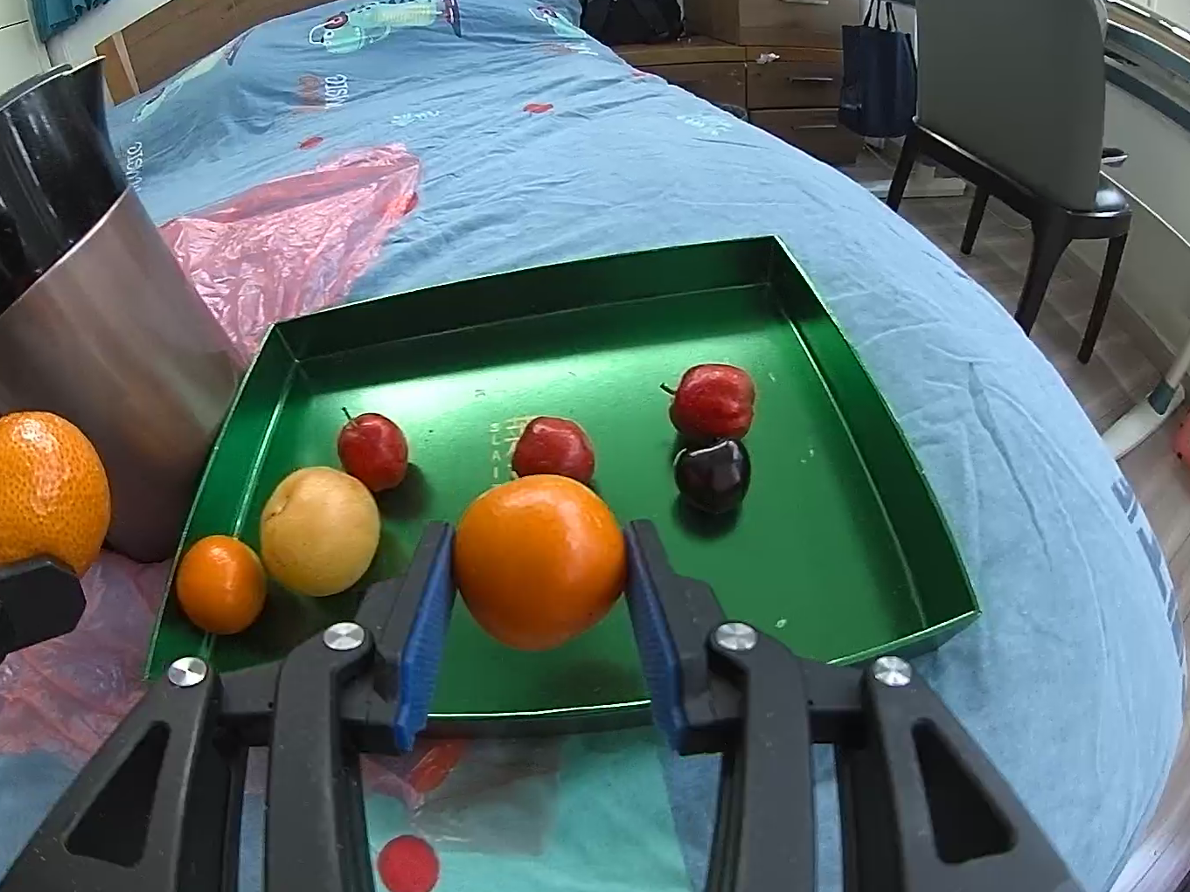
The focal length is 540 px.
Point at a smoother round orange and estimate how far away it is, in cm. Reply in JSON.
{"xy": [536, 551], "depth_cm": 10.3}
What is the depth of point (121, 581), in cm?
20.2
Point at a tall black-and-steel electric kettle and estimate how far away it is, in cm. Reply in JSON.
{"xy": [148, 366], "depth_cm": 19.6}
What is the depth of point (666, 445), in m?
0.223
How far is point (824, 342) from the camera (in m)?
0.224
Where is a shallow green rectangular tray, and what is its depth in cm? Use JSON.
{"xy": [838, 556], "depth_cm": 17.1}
